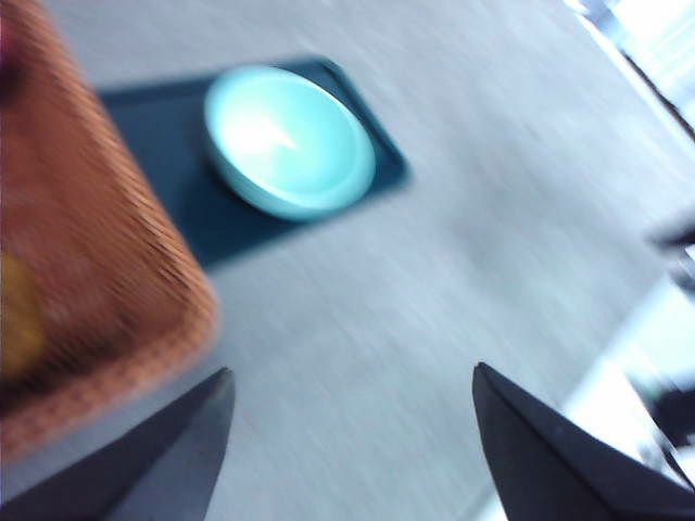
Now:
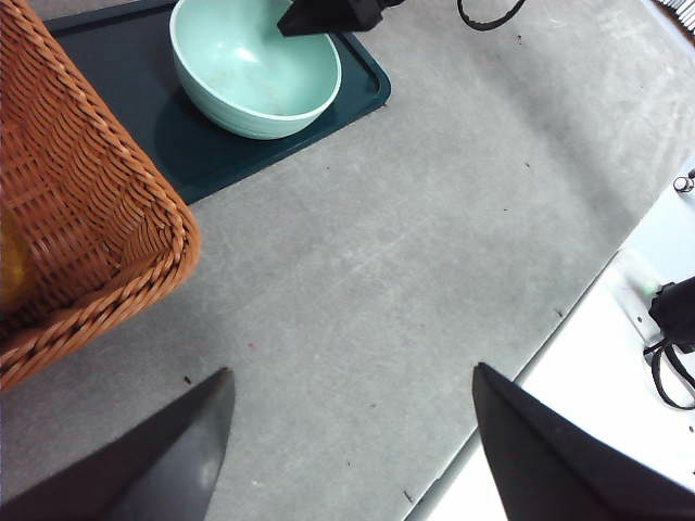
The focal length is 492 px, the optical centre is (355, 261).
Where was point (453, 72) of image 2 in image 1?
[470, 162]
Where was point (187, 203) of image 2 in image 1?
[207, 276]
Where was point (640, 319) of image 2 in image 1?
[644, 425]
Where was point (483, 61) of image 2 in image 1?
[499, 153]
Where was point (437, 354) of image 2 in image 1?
[439, 447]
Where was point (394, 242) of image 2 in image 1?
[403, 325]
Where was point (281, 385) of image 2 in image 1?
[278, 470]
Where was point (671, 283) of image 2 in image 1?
[678, 388]
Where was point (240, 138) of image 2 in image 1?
[263, 213]
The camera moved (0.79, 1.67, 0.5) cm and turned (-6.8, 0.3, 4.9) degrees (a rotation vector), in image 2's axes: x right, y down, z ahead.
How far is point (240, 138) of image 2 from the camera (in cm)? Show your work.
Same point in image 1: (263, 213)
Lens distortion: small
With the camera's turn undone = (263, 213) rotated by (6.8, -0.3, -4.9) degrees = (252, 161)
Disparity in y = 161 − 138 = 23 px
Pixels from centre = 161 − 261 = -100 px
Depth = (focal length × move down − pixels from centre × move ahead) / disparity = (492 × 1.67 − (-100) × 0.5) / 23 = (821.64 − (-50)) / 23 = 871.64 / 23 = 37.9 cm
